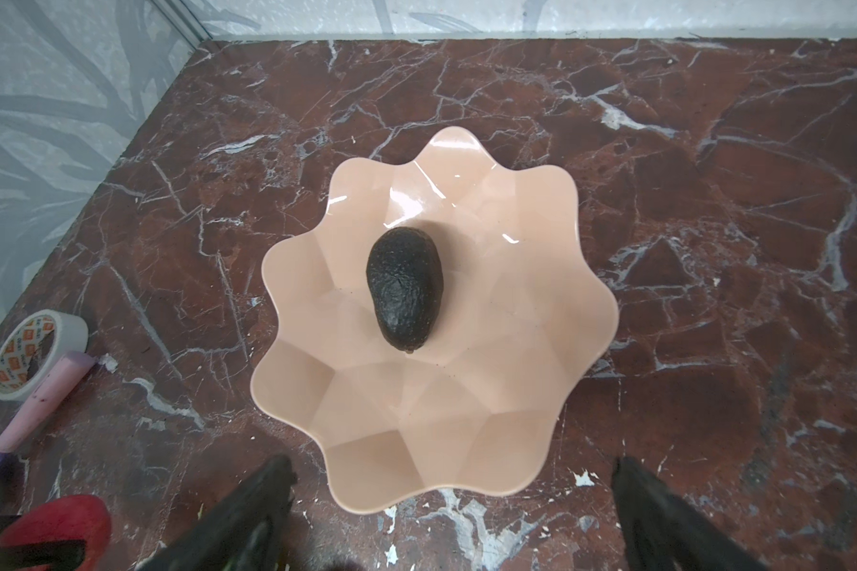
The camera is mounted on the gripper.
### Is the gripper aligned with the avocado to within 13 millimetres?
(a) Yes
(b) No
(b)

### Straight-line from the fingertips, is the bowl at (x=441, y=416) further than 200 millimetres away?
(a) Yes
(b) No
(b)

